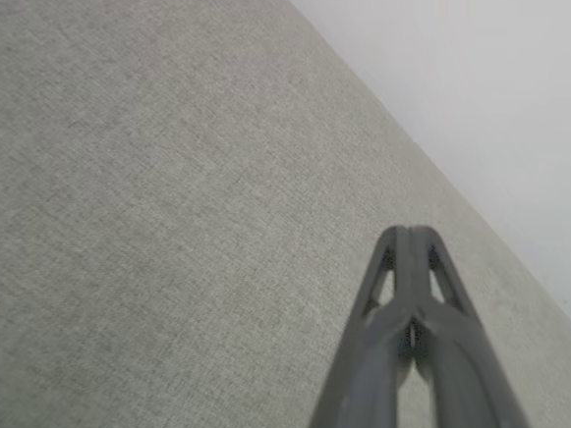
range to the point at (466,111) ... 60 cm
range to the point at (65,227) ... 19 cm
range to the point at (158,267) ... 21 cm
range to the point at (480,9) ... 52 cm
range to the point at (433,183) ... 42 cm
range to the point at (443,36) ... 55 cm
